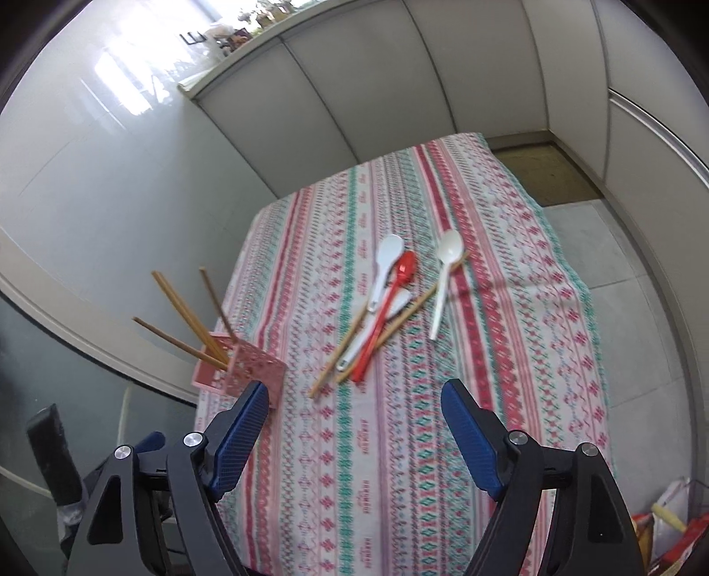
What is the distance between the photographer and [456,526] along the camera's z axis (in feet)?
0.632

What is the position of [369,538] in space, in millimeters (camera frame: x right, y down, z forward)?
(14, 244, 218)

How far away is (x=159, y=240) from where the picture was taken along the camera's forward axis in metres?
0.564

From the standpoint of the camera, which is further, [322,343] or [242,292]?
[242,292]

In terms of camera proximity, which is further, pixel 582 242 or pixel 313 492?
pixel 582 242

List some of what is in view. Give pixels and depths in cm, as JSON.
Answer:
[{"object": "red spoon", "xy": [405, 267], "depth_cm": 35.6}, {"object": "white spoon", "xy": [445, 274], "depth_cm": 32.5}]

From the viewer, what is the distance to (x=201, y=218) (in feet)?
2.333

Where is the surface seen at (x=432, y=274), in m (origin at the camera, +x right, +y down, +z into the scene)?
(0.101, -0.048, 0.352)

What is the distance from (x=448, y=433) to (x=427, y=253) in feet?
0.783

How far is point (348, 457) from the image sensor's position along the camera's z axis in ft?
0.910

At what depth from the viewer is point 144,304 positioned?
50.6 cm

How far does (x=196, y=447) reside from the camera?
2.68 inches

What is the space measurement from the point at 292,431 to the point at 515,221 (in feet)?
1.375

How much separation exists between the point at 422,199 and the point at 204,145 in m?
0.810

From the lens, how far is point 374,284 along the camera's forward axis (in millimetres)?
386

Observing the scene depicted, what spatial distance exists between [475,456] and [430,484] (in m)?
0.198

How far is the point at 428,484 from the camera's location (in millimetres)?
228
